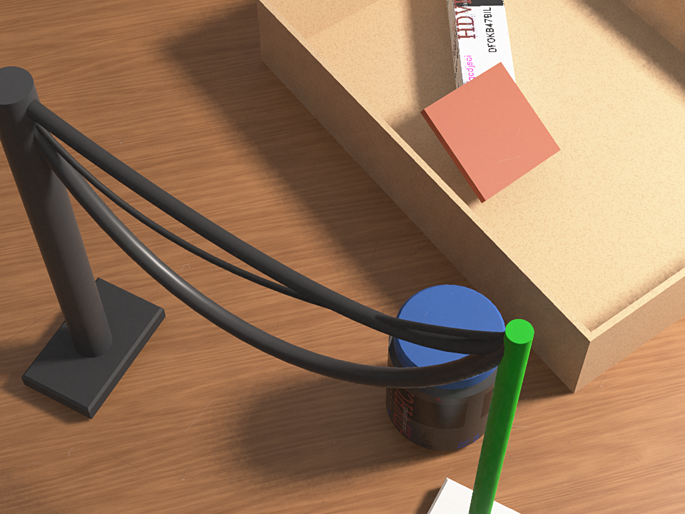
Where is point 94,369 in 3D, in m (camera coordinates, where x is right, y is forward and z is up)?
(-0.178, 0.912, -0.081)

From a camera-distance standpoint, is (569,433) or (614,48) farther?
(614,48)

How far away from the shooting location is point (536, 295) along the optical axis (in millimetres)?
886

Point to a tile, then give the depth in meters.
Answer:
[490,131], 0.981 meters

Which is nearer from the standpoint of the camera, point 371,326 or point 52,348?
point 371,326

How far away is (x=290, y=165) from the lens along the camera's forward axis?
1.03 meters

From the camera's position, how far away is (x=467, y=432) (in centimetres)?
86.8

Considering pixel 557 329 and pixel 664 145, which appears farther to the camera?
pixel 664 145

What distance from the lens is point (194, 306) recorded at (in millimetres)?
779

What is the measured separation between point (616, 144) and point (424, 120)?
15.8 centimetres

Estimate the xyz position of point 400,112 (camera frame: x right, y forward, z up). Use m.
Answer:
(0.048, 1.059, 0.120)

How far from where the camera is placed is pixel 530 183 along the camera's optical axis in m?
1.02

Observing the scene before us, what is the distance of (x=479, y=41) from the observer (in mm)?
1051

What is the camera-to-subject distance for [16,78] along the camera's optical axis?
0.70 m

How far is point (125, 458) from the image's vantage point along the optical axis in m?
0.89

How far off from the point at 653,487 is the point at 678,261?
19.0 centimetres

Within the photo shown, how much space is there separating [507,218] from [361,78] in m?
0.18

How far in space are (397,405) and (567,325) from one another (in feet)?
0.42
